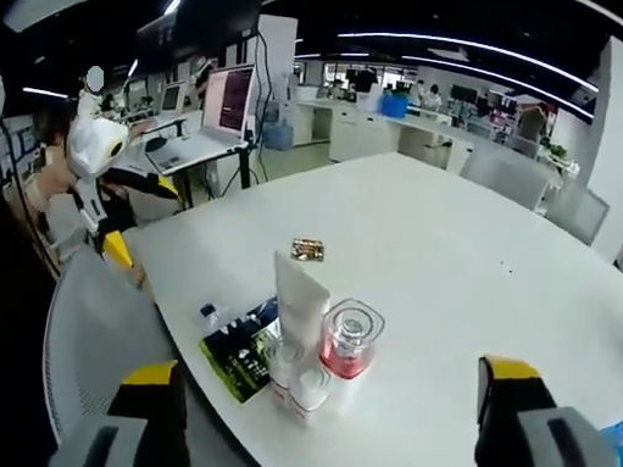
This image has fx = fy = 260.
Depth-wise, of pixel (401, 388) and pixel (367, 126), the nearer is pixel (401, 388).
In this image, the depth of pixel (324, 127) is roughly 148.0 inches.
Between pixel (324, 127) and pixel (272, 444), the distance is 158.5 inches.
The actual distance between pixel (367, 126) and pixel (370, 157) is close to 73.8 inches.
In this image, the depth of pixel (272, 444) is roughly 8.1 inches.
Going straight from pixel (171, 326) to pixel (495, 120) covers 190.2 inches.
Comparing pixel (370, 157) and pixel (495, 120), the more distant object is pixel (495, 120).
